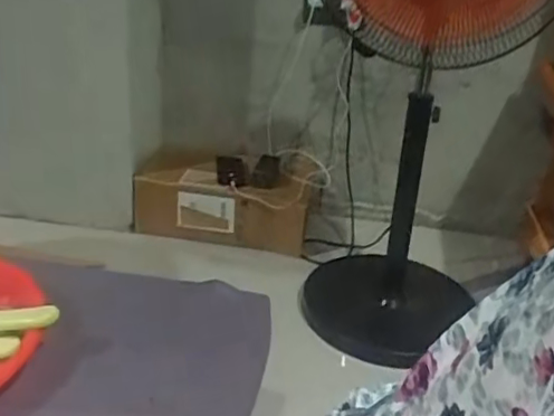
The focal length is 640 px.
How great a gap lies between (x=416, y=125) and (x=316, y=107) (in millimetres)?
829

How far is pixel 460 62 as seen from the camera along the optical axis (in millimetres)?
1231

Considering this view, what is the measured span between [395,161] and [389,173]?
2.32 inches

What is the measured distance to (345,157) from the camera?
2.143 meters

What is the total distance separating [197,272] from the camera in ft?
5.887

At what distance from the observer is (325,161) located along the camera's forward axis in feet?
7.304

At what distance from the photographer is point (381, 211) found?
221.0 centimetres

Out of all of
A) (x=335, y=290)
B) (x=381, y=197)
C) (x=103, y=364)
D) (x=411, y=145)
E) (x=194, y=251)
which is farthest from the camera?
(x=381, y=197)

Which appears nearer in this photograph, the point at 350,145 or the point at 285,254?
the point at 285,254

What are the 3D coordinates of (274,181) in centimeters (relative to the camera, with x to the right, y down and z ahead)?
(-0.9, -9.0, 219.9)

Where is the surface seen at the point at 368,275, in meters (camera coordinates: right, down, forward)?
(0.242, 0.179, 1.697)

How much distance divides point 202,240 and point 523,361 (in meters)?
1.655

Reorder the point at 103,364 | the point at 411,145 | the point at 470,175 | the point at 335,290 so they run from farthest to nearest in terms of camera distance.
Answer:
the point at 470,175 → the point at 335,290 → the point at 411,145 → the point at 103,364

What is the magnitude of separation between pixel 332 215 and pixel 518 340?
207.6 cm

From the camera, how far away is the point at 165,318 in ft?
1.975

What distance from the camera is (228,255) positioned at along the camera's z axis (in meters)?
1.834

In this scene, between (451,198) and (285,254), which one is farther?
(451,198)

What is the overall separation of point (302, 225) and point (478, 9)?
89.5 centimetres

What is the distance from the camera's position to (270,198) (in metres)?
1.881

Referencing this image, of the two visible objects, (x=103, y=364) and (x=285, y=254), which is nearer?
(x=103, y=364)

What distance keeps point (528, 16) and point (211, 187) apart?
3.503 ft

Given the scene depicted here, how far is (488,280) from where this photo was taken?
193.8cm

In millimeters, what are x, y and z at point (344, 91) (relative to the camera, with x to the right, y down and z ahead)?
(212, -366, 2010)
